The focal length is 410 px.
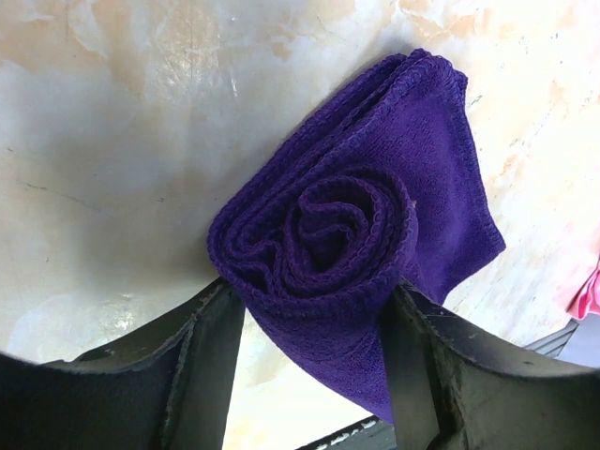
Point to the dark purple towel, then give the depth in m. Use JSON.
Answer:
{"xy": [343, 215], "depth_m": 0.129}

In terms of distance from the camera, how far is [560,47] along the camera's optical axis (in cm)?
21.6

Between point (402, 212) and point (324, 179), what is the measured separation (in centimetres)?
2.8

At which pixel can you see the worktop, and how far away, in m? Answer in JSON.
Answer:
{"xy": [44, 141], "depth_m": 0.095}

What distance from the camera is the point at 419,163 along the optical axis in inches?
6.25

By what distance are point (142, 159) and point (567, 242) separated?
1.452 feet

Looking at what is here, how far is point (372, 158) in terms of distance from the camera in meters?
0.145

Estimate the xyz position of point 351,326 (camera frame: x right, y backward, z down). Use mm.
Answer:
(16, -125, 32)

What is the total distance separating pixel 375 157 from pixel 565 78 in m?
0.174

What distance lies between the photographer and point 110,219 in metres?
0.113

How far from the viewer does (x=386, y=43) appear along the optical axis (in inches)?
5.60

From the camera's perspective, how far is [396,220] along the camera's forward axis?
128 mm

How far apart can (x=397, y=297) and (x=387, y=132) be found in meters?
0.061

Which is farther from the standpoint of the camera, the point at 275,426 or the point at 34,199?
the point at 275,426

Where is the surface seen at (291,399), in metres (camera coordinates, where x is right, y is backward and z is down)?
(-0.005, -0.222, 0.096)

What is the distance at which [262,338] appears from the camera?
7.13 inches

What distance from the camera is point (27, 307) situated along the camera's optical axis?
11.1cm

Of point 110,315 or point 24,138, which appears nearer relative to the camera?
point 24,138

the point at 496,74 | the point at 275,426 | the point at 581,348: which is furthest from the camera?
the point at 581,348
